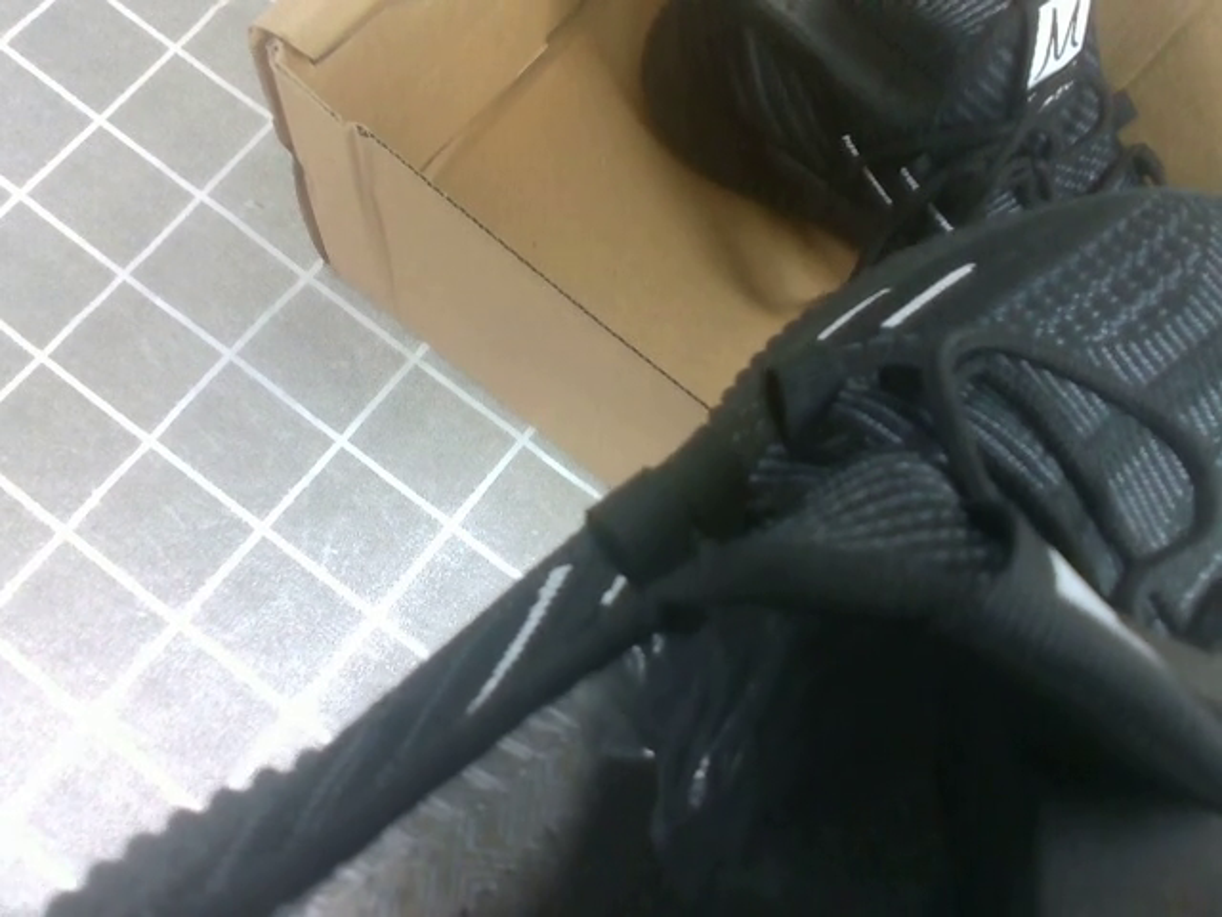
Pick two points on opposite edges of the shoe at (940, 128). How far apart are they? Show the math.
True size ≈ 15.7 cm
Opposite edges: (657, 128), (1117, 128)
Size in pixels = 1117 - 657 = 460 px
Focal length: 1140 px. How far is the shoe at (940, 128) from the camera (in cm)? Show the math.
Depth = focal length * true size / size in pixels = 1140 * 15.7 / 460 = 38.9 cm
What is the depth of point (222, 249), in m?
0.410
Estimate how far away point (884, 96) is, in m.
0.356
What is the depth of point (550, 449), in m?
0.400
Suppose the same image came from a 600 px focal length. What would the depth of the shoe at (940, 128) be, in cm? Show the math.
Depth = focal length * true size / size in pixels = 600 * 15.7 / 460 = 20.5 cm
